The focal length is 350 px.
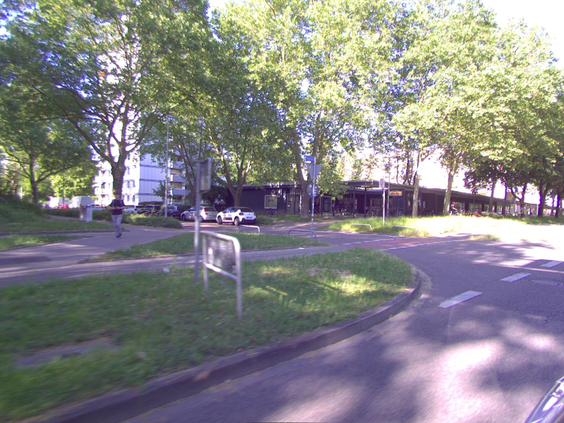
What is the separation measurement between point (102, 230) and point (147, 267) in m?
10.3

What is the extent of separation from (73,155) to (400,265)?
51.1 meters

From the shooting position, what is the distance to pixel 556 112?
28.7 metres

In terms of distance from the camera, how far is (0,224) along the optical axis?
15771 mm

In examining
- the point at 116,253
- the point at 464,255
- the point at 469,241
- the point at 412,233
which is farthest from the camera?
the point at 412,233

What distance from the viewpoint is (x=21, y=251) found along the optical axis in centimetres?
989

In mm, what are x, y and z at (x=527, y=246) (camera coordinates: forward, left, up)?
(13348, -9449, -1307)

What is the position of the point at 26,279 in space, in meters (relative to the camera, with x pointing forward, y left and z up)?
(6.65, 4.79, -1.24)

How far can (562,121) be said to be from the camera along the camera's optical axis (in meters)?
32.2

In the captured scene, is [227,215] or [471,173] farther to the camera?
[471,173]

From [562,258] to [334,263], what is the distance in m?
7.42

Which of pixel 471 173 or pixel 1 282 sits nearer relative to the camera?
pixel 1 282

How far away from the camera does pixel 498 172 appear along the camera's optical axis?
160 feet

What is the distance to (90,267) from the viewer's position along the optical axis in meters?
7.97

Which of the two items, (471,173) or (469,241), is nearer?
(469,241)

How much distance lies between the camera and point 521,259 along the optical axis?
390 inches

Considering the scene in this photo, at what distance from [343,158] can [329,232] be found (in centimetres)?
4851

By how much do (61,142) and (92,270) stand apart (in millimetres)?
48386

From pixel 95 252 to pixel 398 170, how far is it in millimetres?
44735

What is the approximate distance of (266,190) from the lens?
150 feet

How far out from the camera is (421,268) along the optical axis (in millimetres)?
8588

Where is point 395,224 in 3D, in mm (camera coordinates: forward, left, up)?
(20749, -6762, -725)

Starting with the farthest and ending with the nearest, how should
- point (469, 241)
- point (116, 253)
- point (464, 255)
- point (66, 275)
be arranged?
point (469, 241) → point (464, 255) → point (116, 253) → point (66, 275)
